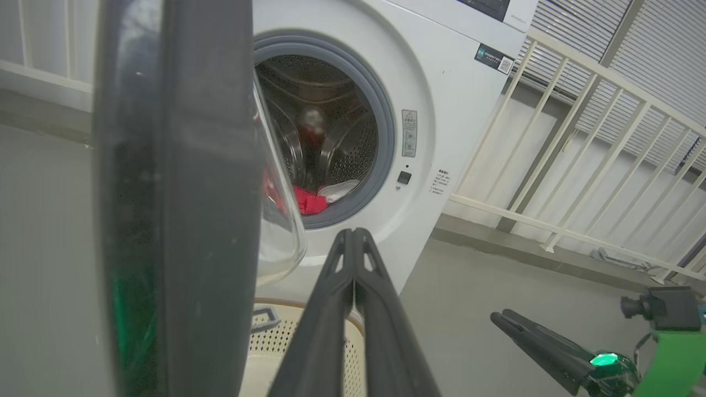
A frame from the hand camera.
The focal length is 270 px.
(1) Please compare the point at (528,168) and the point at (467,356) and say which is nearer to the camera.
Solution: the point at (467,356)
(2) So how far away from us is the point at (541,150) in this picture?
Solution: 142 cm
(3) From this vantage point, how far off is the point at (643,16)?
Solution: 119 cm
(4) Please report the distance between the lens and the point at (600,45).
Solution: 124 cm
